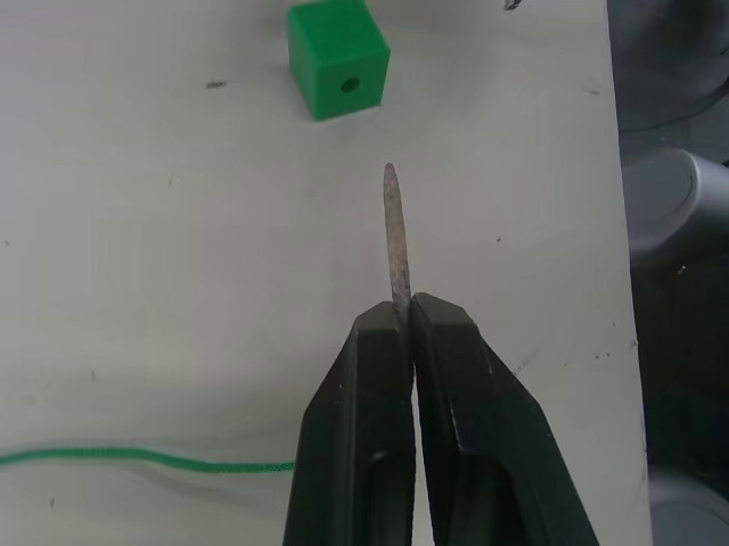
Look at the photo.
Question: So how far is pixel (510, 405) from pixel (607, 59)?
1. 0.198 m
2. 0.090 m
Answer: 1

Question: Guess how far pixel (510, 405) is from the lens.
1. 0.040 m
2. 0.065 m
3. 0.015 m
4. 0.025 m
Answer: 2

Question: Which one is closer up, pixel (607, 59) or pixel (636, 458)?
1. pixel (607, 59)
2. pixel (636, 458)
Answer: 2

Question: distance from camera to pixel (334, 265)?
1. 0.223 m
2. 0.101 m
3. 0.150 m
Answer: 3

